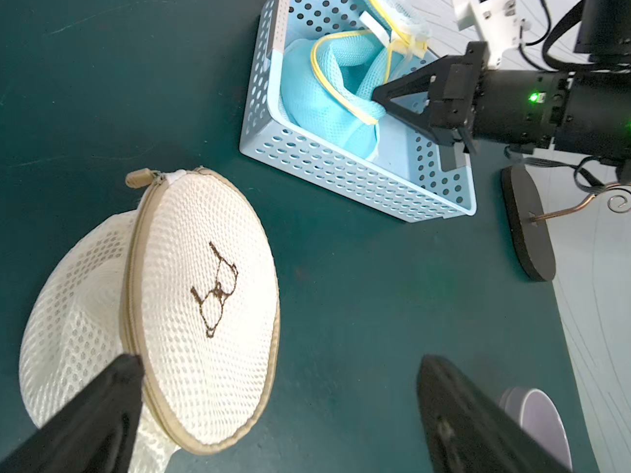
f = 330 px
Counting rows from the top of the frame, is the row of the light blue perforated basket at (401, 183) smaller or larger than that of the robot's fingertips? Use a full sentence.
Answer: The row number is smaller for the light blue perforated basket at (401, 183).
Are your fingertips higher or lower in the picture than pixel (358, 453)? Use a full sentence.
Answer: In the picture, the fingertips appear higher than pixel (358, 453).
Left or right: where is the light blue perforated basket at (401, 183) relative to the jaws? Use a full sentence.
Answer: Relative to the gripper, the light blue perforated basket at (401, 183) is on the right.
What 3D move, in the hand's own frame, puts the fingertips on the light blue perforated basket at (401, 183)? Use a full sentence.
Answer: The hand-frame displacement from the fingertips to the light blue perforated basket at (401, 183) is 12.2 cm to the right, 5.6 cm down and 23.4 cm forward.
